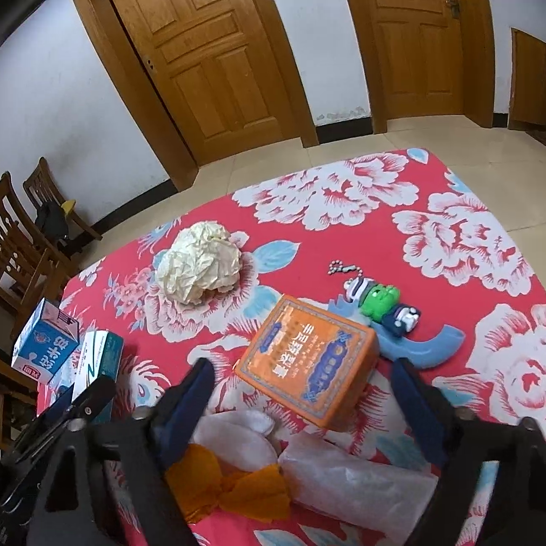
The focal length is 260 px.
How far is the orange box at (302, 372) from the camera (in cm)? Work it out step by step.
True span ≈ 4.3 cm
Opposite edges: (287, 408), (328, 311)
Span in pixels = sqrt((328 - 287)^2 + (408 - 311)^2) = 105 px
Distance from the camera = focal length * true span / span in pixels = 260 * 4.3 / 105 = 10.6 cm
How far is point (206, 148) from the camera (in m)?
1.558
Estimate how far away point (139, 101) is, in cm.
99.4
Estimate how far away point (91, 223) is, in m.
1.580
